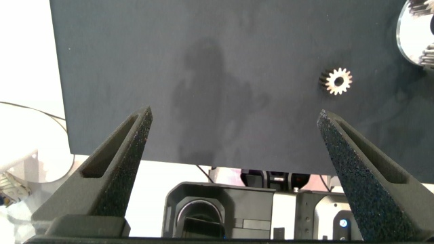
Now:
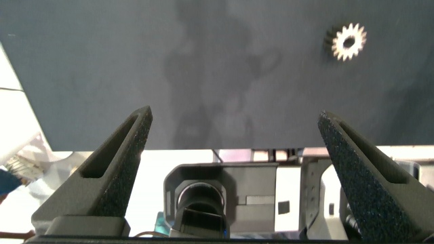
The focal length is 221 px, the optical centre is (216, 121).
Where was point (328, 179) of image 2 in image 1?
[322, 210]
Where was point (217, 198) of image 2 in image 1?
[216, 216]
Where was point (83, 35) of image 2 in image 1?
[126, 55]
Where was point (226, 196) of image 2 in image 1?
[224, 216]
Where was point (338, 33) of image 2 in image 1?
[330, 74]
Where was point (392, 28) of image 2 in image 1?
[372, 75]
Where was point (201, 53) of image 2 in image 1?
[219, 79]
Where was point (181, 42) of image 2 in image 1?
[204, 68]
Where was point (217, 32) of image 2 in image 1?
[234, 63]
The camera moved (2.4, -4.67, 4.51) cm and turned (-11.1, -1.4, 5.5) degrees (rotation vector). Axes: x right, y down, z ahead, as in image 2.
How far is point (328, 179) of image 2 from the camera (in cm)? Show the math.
Match in image 1: (322, 210)
Lens distortion: small
Corrected for the turn = (322, 210) rotated by (11.1, 1.4, -5.5) degrees = (329, 154)
Disparity in y = 154 − 179 = -25 px
Pixels from centre = 154 − 121 = 33 px
Depth = (focal length × move down − pixels from centre × move ahead) / disparity = (221 × (-4.67) − 33 × 4.51) / (-25) = (-1032.07 − 148.83) / (-25) = -1180.9 / (-25) = 47.2 cm
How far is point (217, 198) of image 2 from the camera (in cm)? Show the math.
Match in image 1: (216, 216)
Lens distortion: small
Corrected for the turn = (216, 216) rotated by (11.1, 1.4, -5.5) degrees = (228, 168)
Disparity in y = 168 − 198 = -30 px
Pixels from centre = 168 − 121 = 47 px
Depth = (focal length × move down − pixels from centre × move ahead) / disparity = (221 × (-4.67) − 47 × 4.51) / (-30) = (-1032.07 − 211.97) / (-30) = -1244.04 / (-30) = 41.5 cm
